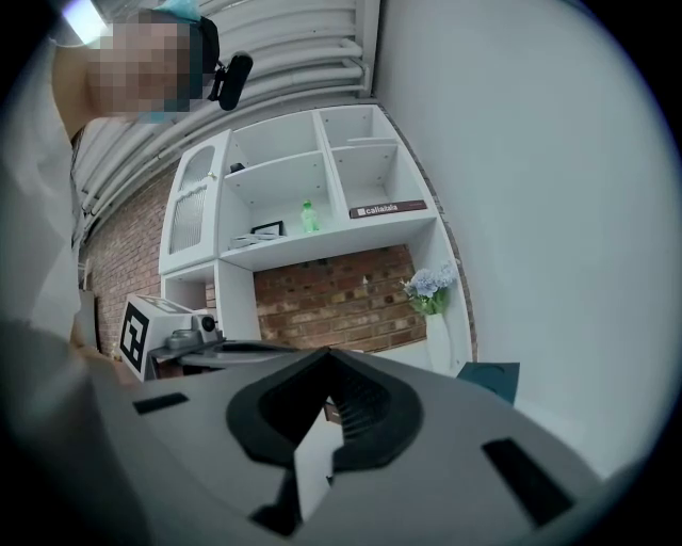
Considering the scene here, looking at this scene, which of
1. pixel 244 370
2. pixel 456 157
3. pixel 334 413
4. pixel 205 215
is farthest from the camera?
pixel 456 157

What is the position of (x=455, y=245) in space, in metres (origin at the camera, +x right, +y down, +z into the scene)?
(0.659, -0.139, 0.728)

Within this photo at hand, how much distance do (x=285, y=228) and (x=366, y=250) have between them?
375mm

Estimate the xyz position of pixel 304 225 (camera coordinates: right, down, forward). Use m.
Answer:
(-0.105, -0.177, 0.596)

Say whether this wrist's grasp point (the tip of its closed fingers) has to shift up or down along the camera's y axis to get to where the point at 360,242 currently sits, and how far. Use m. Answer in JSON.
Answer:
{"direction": "up", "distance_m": 0.159}

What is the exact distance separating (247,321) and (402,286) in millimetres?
668

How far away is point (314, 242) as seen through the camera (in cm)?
48.9

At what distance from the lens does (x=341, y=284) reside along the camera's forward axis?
0.722 metres

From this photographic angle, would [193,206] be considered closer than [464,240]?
Yes

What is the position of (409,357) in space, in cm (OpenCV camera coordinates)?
(31.8, 35.0, 57.2)

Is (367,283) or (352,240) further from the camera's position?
(367,283)

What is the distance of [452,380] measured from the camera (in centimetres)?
5.4

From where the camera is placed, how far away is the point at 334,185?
0.466 m

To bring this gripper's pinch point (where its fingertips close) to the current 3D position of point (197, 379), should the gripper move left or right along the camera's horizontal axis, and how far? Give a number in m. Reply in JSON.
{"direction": "left", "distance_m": 0.050}

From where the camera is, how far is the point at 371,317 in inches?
27.24

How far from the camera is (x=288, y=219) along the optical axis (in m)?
0.715

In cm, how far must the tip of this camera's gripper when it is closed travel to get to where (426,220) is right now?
51.4

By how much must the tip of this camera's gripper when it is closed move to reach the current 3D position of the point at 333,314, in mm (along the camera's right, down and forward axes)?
(13, 135, 595)

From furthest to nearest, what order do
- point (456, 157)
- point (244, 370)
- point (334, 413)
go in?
point (456, 157), point (334, 413), point (244, 370)

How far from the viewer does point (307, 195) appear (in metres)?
0.719

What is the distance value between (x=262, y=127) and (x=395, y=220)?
29.24 inches

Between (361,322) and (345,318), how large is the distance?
0.243ft

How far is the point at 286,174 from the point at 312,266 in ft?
1.339

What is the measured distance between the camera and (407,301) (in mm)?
696

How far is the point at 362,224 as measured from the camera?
1.449 ft

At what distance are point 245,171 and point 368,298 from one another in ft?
2.355
